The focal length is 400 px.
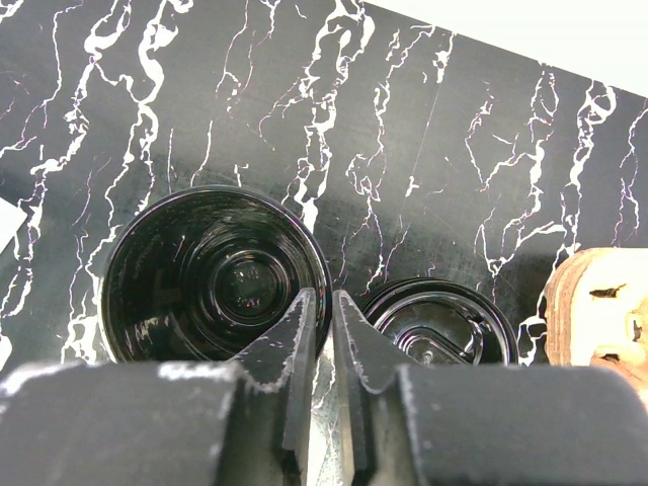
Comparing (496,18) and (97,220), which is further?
(496,18)

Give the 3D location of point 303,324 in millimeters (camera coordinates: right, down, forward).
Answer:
(-7, 21, 108)

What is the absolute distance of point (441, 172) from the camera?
309 millimetres

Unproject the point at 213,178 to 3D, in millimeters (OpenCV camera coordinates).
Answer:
(-87, -52, 299)

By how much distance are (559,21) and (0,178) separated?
0.45 meters

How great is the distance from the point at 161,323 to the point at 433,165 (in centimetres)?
22.6

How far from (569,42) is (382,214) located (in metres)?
0.21

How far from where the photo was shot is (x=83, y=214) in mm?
292

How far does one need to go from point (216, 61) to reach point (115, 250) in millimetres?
211

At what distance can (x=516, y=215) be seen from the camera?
1.020 feet

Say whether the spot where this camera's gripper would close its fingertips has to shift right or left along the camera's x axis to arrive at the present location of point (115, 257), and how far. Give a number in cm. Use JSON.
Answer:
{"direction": "left", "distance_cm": 8.0}

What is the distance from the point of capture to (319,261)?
160 millimetres

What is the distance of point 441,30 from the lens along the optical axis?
0.32 m

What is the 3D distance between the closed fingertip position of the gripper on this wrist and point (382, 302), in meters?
0.07

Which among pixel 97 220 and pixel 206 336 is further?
pixel 97 220

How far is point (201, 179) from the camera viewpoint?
0.30m

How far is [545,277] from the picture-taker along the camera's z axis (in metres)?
0.31

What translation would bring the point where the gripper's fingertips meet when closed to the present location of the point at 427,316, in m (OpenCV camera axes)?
(0.058, 0.020, 0.075)

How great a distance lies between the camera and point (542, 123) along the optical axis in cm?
31.6

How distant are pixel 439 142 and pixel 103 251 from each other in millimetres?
269

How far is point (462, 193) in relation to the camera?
309 mm

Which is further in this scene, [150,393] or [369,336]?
[369,336]

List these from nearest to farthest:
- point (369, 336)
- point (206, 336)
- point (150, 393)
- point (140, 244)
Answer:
point (150, 393) → point (369, 336) → point (140, 244) → point (206, 336)

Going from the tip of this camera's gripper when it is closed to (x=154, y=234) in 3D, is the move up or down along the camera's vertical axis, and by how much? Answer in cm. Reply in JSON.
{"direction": "up", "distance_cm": 2.5}

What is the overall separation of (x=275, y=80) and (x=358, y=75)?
6.5cm

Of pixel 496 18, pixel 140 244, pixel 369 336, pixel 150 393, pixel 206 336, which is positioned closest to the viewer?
pixel 150 393

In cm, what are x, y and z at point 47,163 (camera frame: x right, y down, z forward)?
(-20.9, -6.2, 29.2)
